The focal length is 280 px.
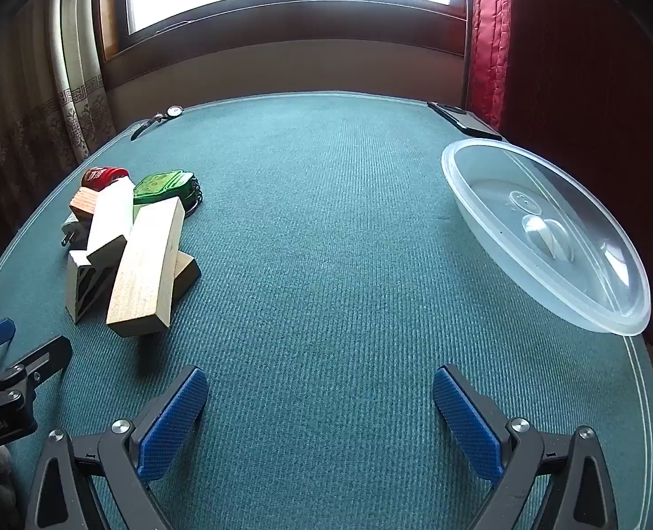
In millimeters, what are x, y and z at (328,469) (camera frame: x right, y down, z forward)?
(1, 78, 84)

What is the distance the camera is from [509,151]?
0.751 ft

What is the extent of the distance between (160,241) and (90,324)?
7.7 cm

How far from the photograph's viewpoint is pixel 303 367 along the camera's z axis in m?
0.11

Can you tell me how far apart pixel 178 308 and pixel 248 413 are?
0.07 meters

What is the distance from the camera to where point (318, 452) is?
8.8cm

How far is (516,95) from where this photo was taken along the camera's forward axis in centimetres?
33.2

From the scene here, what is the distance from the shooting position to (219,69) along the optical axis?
1.783ft

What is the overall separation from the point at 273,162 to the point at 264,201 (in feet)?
0.21

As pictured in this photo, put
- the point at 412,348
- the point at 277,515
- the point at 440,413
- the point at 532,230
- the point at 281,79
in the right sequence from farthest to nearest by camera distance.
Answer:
the point at 281,79
the point at 532,230
the point at 412,348
the point at 440,413
the point at 277,515

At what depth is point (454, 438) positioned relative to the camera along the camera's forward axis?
3.52 inches

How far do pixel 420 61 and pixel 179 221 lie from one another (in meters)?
0.68

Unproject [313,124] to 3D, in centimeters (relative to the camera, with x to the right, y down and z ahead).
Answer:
(-1.6, -17.6, 31.0)

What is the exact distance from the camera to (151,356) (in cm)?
11.2

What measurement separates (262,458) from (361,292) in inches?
3.64

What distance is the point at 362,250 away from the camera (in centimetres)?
16.0

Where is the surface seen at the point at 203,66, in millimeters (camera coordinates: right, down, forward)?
(-318, -535, 532)

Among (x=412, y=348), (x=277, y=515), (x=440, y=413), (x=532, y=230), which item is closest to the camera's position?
(x=277, y=515)

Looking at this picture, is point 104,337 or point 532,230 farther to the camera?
point 532,230

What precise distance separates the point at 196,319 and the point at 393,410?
104 mm

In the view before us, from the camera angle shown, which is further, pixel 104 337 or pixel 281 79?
pixel 281 79

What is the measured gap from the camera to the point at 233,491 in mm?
75

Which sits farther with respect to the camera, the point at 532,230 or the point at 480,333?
the point at 532,230
